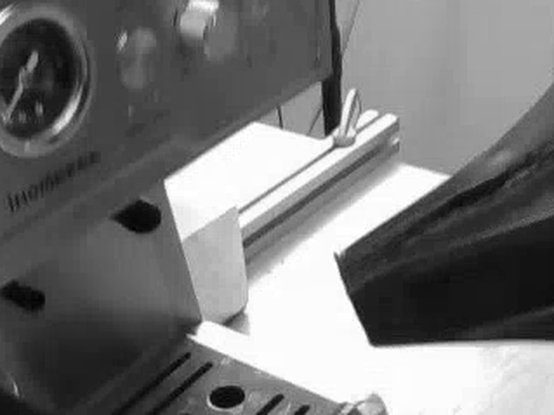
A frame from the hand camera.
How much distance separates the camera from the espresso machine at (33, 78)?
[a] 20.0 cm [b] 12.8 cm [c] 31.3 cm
c
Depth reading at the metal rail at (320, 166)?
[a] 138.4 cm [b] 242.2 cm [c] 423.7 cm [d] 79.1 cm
d
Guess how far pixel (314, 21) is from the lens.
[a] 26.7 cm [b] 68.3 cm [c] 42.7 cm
c
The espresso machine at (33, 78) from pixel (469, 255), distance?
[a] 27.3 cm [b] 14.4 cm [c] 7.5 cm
b
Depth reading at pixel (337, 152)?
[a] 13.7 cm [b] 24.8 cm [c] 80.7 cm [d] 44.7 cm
c
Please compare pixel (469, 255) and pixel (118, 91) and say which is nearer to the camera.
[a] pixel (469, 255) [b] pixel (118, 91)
a
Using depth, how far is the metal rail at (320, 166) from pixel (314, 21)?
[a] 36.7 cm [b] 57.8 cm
a
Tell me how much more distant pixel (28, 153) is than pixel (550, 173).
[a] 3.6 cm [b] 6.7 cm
b
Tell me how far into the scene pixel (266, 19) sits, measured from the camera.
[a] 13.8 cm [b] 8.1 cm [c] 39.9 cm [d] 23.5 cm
c
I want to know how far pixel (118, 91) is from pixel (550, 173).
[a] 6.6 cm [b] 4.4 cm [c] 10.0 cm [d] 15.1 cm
d
